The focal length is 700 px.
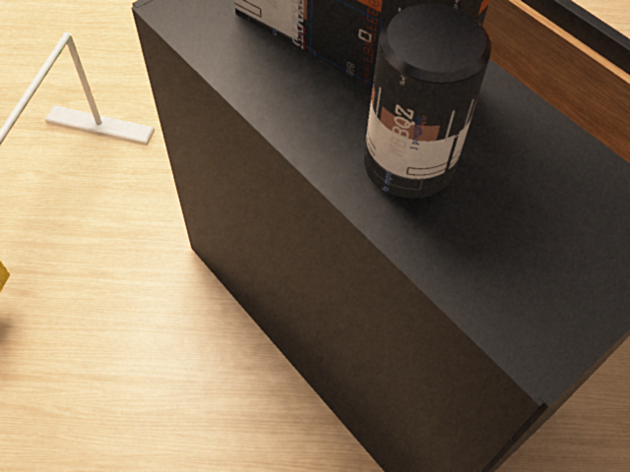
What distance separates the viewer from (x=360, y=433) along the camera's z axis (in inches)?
30.32

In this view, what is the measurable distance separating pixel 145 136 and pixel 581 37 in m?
0.62

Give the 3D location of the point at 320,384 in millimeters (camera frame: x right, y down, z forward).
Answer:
(6, 169, 793)

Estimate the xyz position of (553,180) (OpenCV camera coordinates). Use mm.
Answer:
(173, -40, 507)

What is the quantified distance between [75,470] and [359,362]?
0.37 metres

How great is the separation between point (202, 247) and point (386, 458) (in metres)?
0.34

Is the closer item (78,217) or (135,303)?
(135,303)

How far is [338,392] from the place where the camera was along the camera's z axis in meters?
0.75

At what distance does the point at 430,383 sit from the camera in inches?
20.96

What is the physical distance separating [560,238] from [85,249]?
652mm

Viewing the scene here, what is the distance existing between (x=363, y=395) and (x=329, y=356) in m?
0.05

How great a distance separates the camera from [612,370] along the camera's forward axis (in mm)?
852

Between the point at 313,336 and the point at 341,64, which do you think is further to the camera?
the point at 313,336

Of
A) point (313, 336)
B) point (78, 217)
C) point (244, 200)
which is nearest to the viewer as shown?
point (244, 200)

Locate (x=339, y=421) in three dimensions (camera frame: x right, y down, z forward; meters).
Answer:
(0.028, 0.215, 0.811)

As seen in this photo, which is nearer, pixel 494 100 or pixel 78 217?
pixel 494 100

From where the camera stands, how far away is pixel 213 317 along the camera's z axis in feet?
2.88

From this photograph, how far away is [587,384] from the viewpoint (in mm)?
841

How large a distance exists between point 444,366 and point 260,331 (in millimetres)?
409

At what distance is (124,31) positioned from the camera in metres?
1.15

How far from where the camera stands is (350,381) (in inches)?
27.22

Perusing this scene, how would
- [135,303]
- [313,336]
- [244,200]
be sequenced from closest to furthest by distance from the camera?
[244,200]
[313,336]
[135,303]

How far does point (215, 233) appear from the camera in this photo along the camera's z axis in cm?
79.1
